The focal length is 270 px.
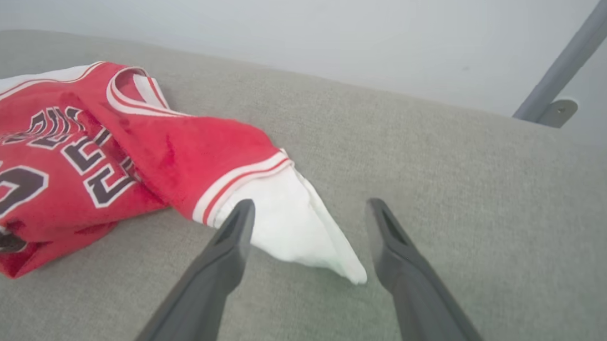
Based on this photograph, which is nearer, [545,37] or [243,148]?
[243,148]

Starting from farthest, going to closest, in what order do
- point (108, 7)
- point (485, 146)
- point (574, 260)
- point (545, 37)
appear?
point (108, 7) > point (545, 37) > point (485, 146) > point (574, 260)

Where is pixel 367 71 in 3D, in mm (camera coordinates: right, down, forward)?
(107, -165, 452)

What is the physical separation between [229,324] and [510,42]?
458 millimetres

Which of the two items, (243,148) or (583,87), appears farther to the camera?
(583,87)

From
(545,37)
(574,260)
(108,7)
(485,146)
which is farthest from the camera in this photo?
(108,7)

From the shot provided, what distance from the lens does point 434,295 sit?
2.75 inches

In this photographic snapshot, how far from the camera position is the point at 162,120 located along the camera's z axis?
0.23 m

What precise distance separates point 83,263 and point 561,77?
0.66 meters

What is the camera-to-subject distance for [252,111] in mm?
294

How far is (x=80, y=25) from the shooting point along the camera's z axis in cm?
55.7

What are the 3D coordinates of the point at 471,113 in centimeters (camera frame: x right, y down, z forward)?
(17.7, -6.0, 28.6)

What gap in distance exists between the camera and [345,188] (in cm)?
23.3

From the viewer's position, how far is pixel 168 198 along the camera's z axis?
21.3cm

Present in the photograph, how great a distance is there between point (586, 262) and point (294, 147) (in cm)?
24.7

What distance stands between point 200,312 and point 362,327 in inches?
5.82

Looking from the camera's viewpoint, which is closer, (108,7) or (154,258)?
(154,258)

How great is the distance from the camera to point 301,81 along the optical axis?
0.32 m

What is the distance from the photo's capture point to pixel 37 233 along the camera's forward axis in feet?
0.57

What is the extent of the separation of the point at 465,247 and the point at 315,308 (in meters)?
0.12

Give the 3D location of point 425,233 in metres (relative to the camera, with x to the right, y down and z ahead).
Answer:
(0.093, 0.048, 0.210)

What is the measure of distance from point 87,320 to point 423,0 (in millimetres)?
476

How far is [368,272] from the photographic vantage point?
7.61 inches
